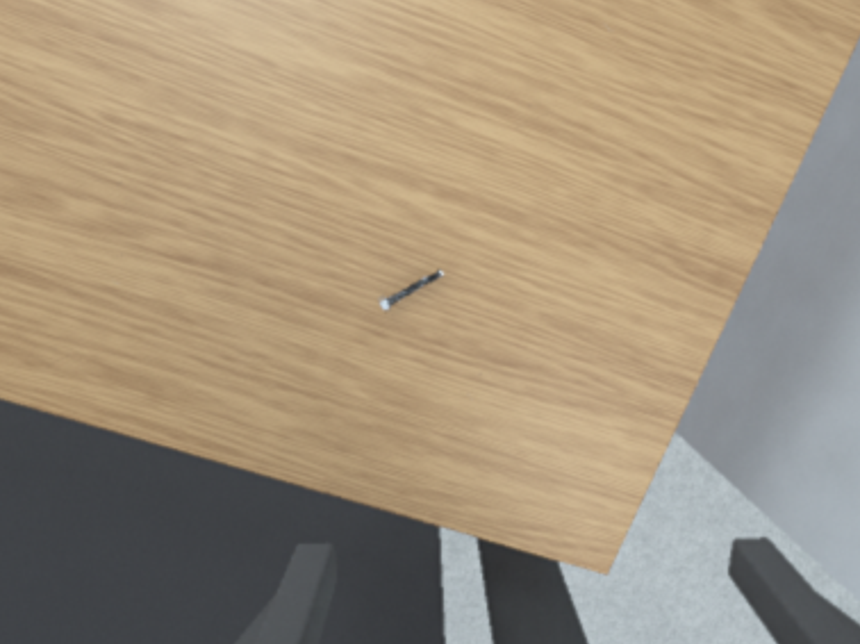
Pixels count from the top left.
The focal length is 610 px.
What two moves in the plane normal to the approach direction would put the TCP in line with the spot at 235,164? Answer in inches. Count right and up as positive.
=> [-6, 3]
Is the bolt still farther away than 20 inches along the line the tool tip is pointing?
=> no
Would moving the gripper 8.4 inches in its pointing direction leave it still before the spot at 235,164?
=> yes
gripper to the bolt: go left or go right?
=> left
